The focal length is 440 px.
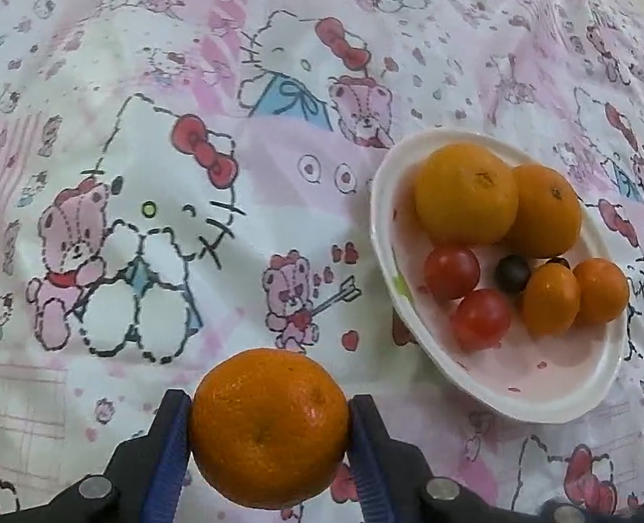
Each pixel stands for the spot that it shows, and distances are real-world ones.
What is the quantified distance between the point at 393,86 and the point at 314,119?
0.079 m

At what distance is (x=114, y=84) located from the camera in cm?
21.5

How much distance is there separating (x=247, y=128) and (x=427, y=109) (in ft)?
0.452

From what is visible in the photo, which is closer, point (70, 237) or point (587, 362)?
point (70, 237)

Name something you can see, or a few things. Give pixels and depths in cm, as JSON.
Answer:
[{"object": "round orange mandarin", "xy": [270, 430], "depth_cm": 9.9}]

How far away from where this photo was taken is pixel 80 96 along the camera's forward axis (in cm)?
21.4

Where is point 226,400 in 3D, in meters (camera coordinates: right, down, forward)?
(-0.023, 0.034, 0.103)

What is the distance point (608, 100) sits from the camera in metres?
0.396

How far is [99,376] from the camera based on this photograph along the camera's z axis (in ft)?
0.521

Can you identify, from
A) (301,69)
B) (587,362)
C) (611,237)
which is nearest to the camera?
(587,362)

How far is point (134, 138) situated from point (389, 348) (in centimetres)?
16.6

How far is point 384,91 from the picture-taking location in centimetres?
29.1

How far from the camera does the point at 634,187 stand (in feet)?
1.139

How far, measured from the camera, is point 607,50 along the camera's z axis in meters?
0.411

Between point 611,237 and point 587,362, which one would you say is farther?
point 611,237

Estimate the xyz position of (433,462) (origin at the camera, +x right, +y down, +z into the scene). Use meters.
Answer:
(0.058, 0.099, 0.200)

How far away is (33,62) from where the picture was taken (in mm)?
232

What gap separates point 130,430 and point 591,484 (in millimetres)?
266
